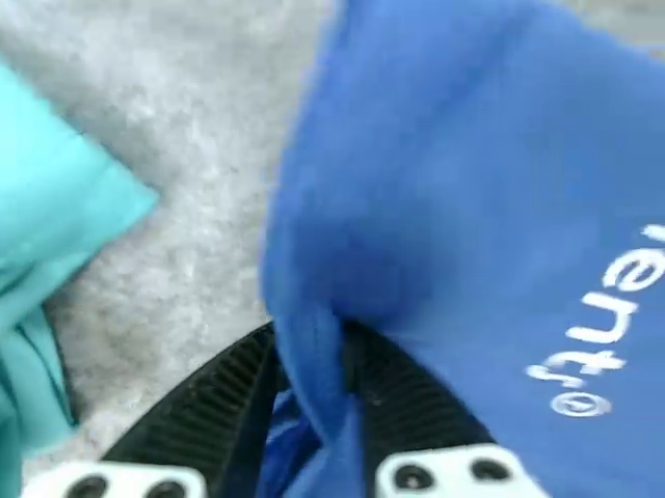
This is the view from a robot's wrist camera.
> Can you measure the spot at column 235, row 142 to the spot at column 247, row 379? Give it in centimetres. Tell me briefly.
About 5.6 centimetres apart.
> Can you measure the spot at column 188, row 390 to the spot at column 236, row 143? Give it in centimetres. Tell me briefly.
About 5.8 centimetres apart.
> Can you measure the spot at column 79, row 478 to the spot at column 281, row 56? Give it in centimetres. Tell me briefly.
About 8.9 centimetres apart.
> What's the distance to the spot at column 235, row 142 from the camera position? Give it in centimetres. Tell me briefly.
11.6 centimetres from the camera.
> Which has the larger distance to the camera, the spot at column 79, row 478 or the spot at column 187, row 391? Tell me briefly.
The spot at column 187, row 391, I'd say.
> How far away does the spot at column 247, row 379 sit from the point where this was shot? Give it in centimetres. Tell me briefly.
Somewhere near 10.1 centimetres.
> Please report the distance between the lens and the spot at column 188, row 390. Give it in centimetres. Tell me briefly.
9.6 centimetres from the camera.
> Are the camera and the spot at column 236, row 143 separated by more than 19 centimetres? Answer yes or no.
no
